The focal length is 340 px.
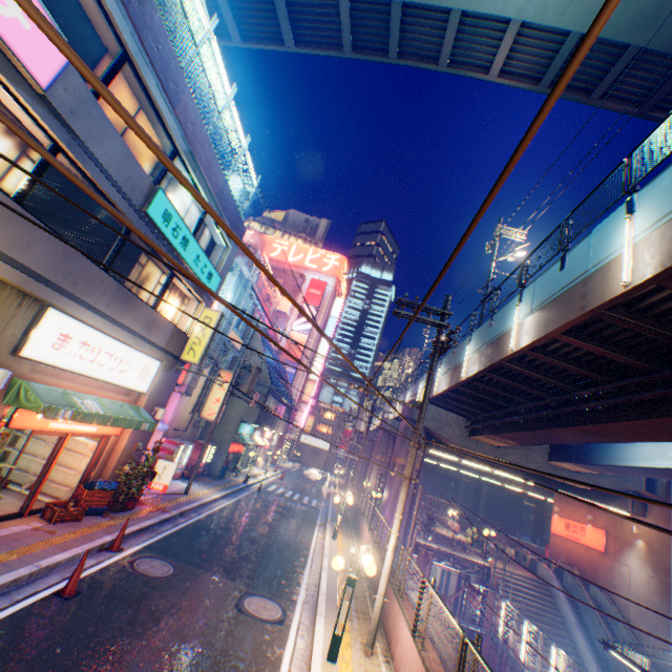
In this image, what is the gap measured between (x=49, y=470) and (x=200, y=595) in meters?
5.62

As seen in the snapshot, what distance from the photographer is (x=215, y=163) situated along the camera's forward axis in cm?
1255

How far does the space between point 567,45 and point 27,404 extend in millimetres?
24536

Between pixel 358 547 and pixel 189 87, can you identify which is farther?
pixel 358 547

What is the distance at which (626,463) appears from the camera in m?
16.7

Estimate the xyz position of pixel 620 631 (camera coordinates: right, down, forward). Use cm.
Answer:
(1858, 1934, 2198)

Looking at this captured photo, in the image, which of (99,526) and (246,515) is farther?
(246,515)

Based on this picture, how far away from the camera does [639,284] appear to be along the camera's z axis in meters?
7.09

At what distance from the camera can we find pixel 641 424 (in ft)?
34.8

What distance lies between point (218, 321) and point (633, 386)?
50.5 feet

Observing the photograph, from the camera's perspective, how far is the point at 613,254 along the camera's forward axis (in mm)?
8133

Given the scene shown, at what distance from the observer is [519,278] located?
13.1 m

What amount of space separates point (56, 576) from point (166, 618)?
2.68 m

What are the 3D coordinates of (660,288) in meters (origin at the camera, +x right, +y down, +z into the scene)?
(7.27, -1.07, 7.52)

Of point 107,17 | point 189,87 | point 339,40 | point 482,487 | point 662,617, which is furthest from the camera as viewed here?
point 482,487

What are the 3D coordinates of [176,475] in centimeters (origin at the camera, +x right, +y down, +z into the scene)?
(-906, 793, 1914)

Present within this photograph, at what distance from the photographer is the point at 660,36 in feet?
44.0

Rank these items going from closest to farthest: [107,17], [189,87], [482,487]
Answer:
[107,17], [189,87], [482,487]

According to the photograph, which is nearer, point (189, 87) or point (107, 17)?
point (107, 17)

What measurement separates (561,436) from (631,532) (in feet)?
54.4

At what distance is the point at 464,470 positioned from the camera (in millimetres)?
37344

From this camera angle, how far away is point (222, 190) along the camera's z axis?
1350 centimetres

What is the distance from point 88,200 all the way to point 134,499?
10.3 metres
